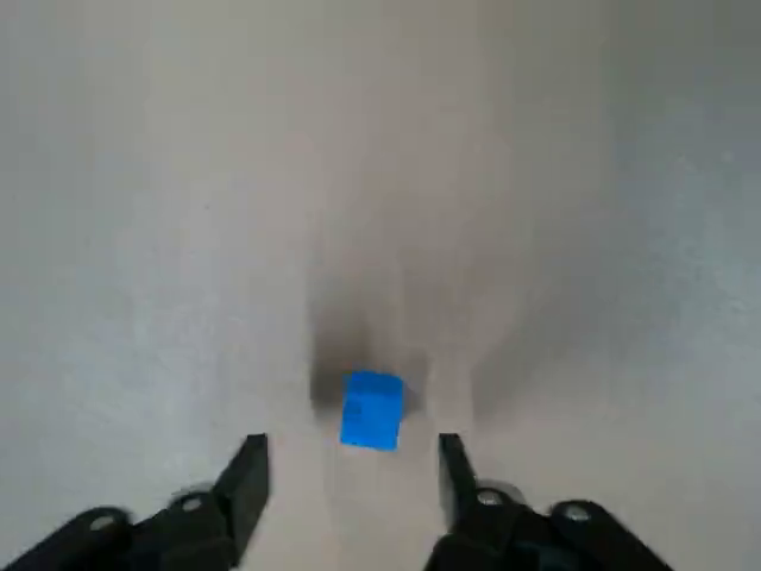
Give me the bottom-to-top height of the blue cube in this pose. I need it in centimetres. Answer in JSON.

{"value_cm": 2.5}

